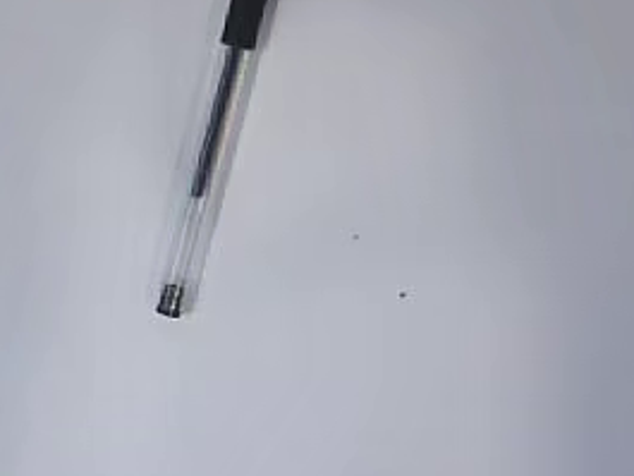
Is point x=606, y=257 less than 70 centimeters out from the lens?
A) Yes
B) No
A) Yes
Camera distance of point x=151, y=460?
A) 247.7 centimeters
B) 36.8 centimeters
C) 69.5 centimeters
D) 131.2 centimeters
B) 36.8 centimeters
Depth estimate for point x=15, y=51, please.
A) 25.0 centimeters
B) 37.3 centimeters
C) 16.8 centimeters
B) 37.3 centimeters
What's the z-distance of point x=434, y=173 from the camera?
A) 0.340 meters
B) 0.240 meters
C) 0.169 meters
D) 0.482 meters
A) 0.340 meters
